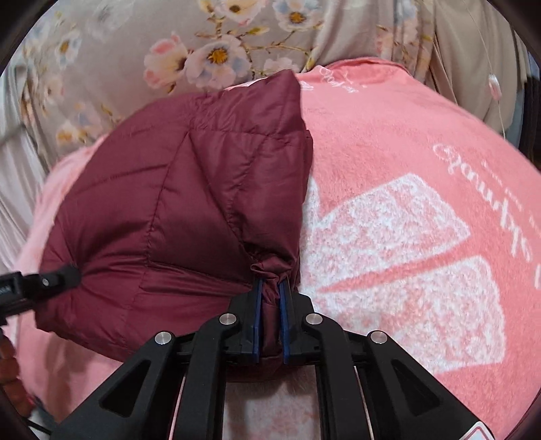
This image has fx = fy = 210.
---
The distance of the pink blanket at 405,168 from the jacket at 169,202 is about 8.7 inches.
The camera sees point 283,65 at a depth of 22.7 inches.
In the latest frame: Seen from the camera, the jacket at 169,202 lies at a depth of 4.7 inches.
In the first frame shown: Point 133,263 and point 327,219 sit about 5.8 inches from each other.
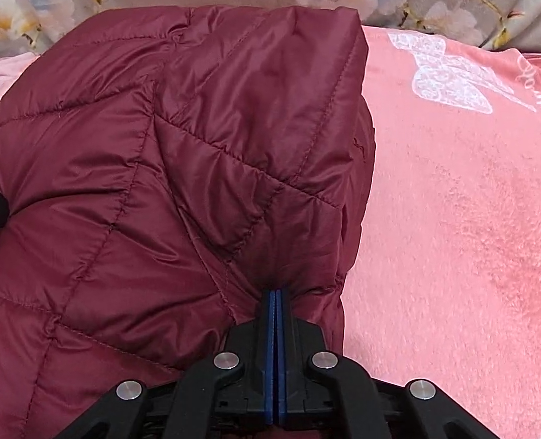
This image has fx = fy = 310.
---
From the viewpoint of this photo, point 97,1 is 16.2 inches away.
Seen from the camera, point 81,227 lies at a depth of 4.1 inches.
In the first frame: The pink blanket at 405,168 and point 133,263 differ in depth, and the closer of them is point 133,263.
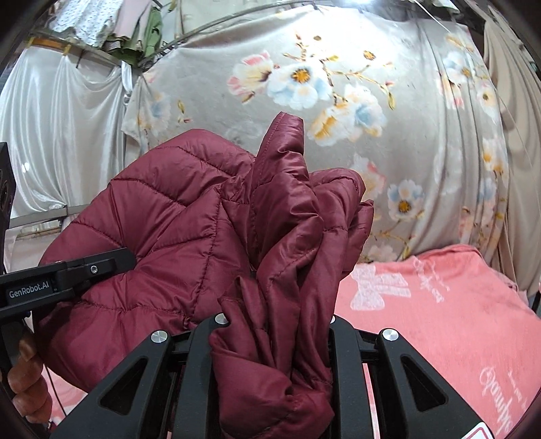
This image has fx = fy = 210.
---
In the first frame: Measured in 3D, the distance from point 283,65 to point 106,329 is 32.1 inches.
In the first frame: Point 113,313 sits 4.0 inches from the camera.
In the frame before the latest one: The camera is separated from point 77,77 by 5.1 inches.
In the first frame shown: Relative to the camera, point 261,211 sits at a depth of 4.4 inches.
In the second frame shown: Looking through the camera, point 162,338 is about 3.9 inches away.
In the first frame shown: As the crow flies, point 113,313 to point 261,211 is 4.7 inches.
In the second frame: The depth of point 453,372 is 4.3 inches.
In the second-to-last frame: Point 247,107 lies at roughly 4.4 inches from the camera.
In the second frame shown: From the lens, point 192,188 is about 4.4 inches away.
